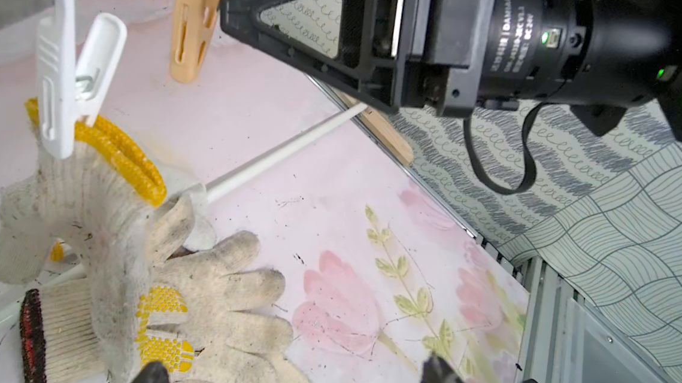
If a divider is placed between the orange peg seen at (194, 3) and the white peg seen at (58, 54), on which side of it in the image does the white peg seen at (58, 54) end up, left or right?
left
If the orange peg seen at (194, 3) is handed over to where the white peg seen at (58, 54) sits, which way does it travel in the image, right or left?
left
